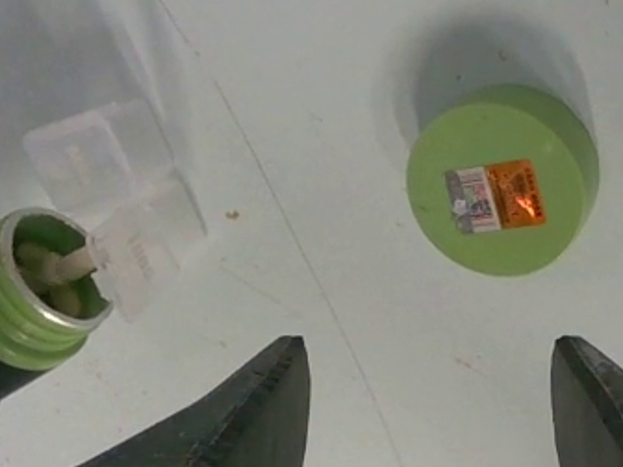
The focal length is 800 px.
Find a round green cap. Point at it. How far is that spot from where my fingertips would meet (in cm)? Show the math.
Where the fingertips would meet: pixel (430, 351), depth ≈ 14.9 cm
Round green cap: pixel (505, 167), depth ≈ 20.3 cm
Forward = object depth − fingertip depth = 20.3 − 14.9 = 5.4 cm
Right of the fingertips ≈ 1.9 cm
Down from the fingertips ≈ -4.0 cm
Straight-line distance = √(forward² + right² + down²) = √(5.4² + 1.9² + (-4.0)²) = 7.0 cm
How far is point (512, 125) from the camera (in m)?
0.198
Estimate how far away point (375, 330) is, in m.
0.268
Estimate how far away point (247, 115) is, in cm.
24.8
